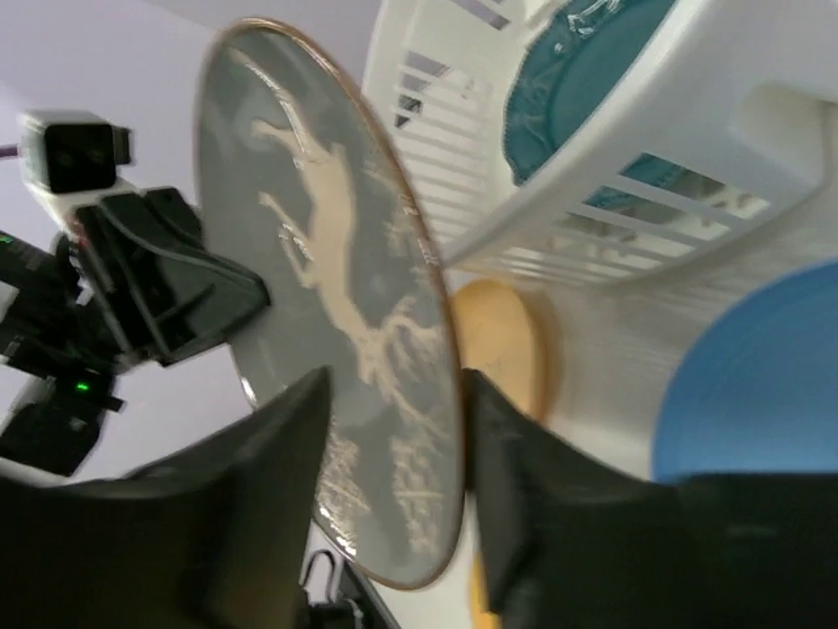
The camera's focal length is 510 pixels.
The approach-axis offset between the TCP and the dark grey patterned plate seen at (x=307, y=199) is 0.075 m.
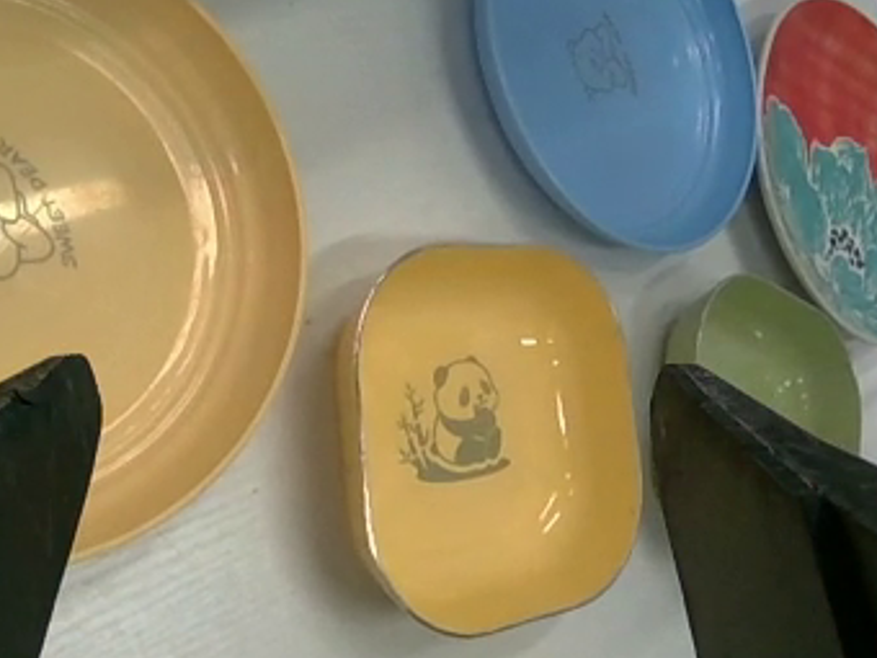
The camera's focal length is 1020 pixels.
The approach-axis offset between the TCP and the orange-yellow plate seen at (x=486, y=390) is 0.150 m.
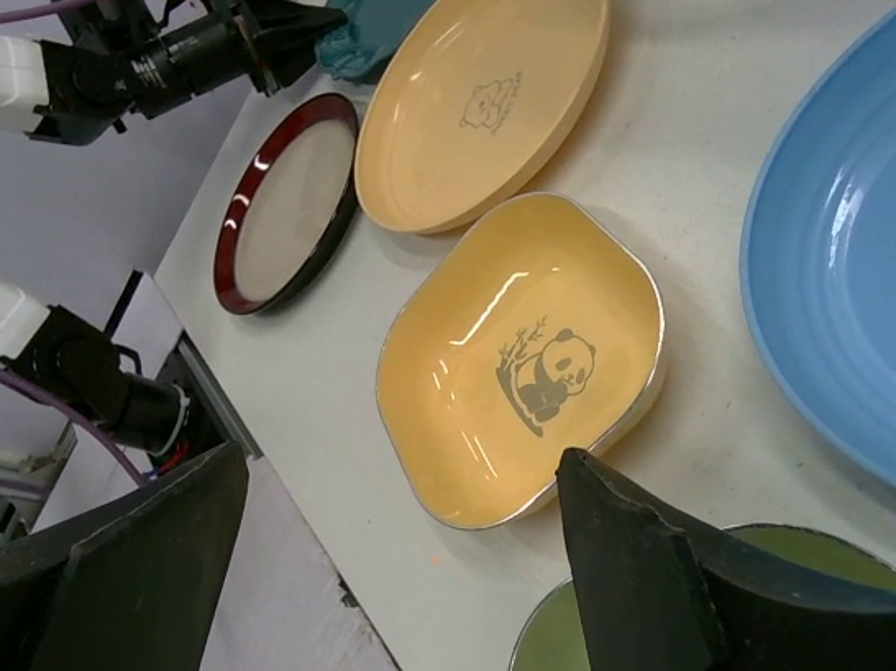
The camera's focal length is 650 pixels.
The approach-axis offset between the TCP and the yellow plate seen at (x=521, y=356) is 0.137 m.
